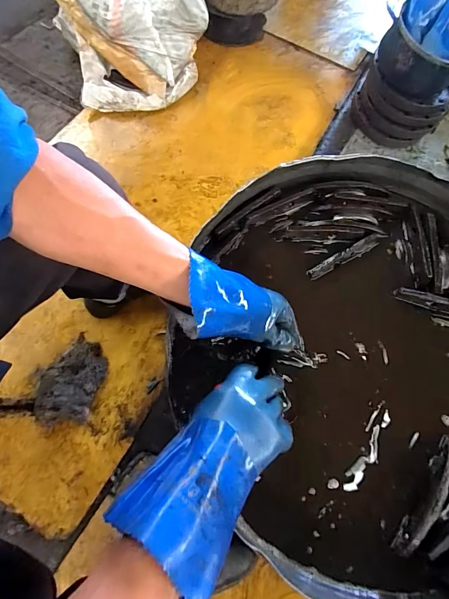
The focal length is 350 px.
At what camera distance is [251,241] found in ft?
1.811

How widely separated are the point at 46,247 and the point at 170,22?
101.2cm

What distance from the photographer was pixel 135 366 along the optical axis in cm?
83.9

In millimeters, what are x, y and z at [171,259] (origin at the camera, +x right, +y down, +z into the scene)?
(-56, -45, 367)

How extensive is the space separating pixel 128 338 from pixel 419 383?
24.41 inches

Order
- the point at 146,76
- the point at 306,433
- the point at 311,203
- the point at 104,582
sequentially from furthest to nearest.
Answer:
1. the point at 146,76
2. the point at 311,203
3. the point at 306,433
4. the point at 104,582

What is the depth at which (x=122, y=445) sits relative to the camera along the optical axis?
0.775 metres

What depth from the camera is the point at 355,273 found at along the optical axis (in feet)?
1.779

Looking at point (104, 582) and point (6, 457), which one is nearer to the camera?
point (104, 582)

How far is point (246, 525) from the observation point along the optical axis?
1.432 feet

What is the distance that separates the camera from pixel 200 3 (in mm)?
1014

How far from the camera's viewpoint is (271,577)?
0.743 metres

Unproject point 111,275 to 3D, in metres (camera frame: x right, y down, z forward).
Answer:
(-0.121, -0.029, 0.374)

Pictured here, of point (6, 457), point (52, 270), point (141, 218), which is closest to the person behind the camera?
point (141, 218)

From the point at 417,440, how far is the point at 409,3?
98.8 cm

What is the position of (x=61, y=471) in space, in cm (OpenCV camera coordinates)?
(-33.6, 34.7, 76.3)

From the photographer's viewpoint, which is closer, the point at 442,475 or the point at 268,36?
the point at 442,475

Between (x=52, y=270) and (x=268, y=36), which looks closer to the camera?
(x=52, y=270)

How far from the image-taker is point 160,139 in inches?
40.58

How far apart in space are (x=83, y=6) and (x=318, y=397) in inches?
45.23

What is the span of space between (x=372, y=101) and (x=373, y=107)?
0.066ft

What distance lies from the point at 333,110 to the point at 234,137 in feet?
1.147

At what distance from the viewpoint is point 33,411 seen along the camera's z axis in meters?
0.743
